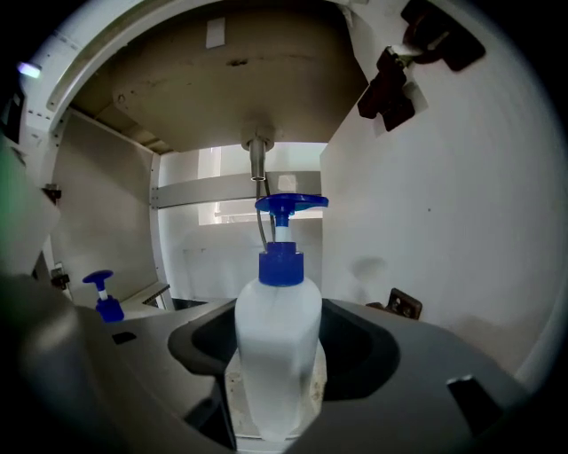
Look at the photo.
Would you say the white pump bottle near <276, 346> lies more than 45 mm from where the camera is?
yes
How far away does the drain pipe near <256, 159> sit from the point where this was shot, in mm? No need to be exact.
approximately 268 mm
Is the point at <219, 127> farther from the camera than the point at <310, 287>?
yes
